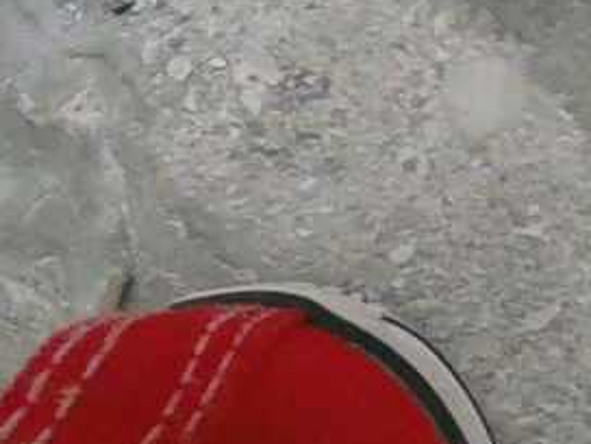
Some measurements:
From where the picture was taken, the spot at pixel (224, 149) is about 135 mm away.
From the viewpoint of this photo, the spot at pixel (255, 159) is 134 mm away.
Measured from the camera, the farther of the spot at pixel (83, 201) and the shoe seen at (277, 440) is the spot at pixel (83, 201).
The extra depth of the spot at pixel (224, 251) over the spot at pixel (205, 425) is 51 mm.
The camera is separated from the spot at pixel (489, 66) by 127 mm.
The straight-line distance between the spot at pixel (489, 66) and the spot at pixel (224, 149) is 43 mm.
From the viewpoint of this photo, the spot at pixel (257, 177) is 134 mm away.
